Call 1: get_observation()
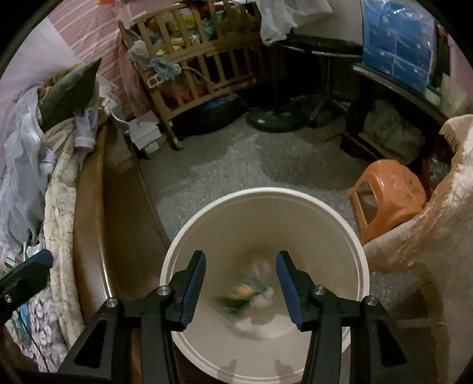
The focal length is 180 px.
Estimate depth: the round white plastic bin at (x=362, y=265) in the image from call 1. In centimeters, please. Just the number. 17.5
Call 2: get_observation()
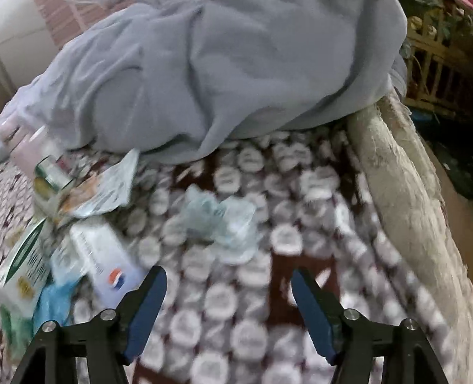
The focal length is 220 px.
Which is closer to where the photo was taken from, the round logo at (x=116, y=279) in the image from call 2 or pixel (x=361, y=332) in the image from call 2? pixel (x=361, y=332) in the image from call 2
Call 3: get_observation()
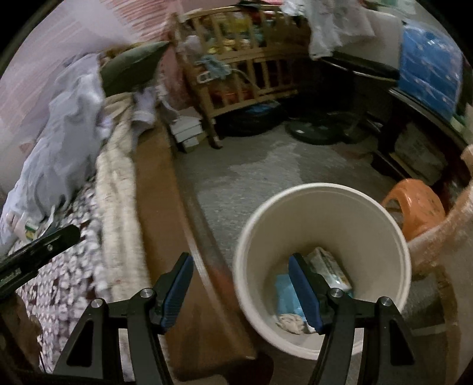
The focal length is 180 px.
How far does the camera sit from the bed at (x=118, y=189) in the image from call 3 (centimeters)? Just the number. 22.1
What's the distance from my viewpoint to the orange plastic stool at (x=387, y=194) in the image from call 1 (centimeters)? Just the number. 39.5
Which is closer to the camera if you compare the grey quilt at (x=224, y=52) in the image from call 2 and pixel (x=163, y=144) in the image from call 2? grey quilt at (x=224, y=52) in the image from call 2
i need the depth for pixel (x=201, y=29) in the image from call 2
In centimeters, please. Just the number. 14.8
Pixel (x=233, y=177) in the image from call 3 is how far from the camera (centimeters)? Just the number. 87.1
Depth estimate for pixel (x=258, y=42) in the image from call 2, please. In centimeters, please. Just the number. 13.8
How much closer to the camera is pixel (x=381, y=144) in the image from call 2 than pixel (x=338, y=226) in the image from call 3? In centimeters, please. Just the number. 18.5
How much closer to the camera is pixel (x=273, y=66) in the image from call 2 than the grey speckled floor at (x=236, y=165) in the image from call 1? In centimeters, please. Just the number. 67.6
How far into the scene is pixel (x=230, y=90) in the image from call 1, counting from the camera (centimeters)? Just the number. 88.5
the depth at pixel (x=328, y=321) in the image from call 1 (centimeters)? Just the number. 5.4
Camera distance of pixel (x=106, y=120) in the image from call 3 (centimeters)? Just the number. 27.2
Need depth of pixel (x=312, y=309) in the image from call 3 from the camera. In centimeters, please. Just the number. 7.1
